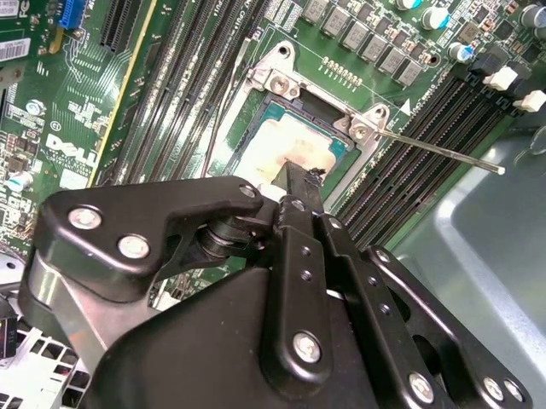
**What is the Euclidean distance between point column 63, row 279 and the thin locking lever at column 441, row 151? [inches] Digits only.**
4.9

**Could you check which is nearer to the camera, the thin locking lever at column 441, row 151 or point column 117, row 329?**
point column 117, row 329

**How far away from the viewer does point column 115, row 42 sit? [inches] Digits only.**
5.6

